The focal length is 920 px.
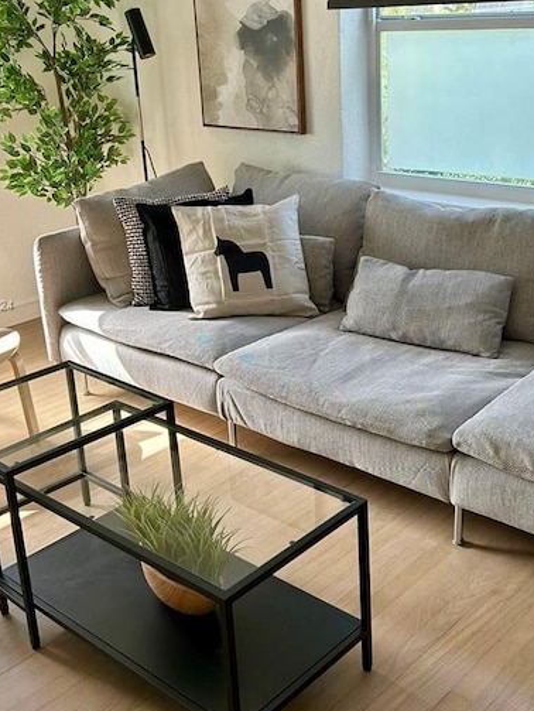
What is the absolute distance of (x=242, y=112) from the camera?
13.0 feet

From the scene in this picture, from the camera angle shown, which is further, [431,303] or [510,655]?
[431,303]

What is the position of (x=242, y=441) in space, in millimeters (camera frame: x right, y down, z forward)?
(-87, 303, 3269)

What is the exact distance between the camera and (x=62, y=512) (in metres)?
2.13

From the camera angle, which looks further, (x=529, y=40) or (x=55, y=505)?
(x=529, y=40)

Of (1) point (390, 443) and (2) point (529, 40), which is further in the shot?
(2) point (529, 40)

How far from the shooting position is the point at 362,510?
201 centimetres

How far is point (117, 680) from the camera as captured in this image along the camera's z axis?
220 cm

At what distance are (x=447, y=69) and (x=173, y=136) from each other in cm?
147

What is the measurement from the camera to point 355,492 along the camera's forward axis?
2.91 meters

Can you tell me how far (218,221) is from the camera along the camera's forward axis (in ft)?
10.9

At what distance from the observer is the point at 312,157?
3780mm

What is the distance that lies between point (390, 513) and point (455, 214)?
1053 mm

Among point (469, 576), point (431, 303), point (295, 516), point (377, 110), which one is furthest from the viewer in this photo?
point (377, 110)

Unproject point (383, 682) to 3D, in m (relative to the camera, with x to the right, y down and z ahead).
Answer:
(0.27, 0.75, 2.14)

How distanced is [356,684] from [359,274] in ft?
4.90

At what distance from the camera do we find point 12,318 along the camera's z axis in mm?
4599

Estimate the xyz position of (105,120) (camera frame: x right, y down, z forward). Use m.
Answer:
(-0.75, -1.09, 4.20)

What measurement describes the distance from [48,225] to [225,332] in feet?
6.12

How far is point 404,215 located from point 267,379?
82 cm

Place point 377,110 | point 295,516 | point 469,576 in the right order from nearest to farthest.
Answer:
point 295,516, point 469,576, point 377,110

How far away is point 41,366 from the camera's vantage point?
13.3ft

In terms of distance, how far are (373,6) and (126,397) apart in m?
1.73
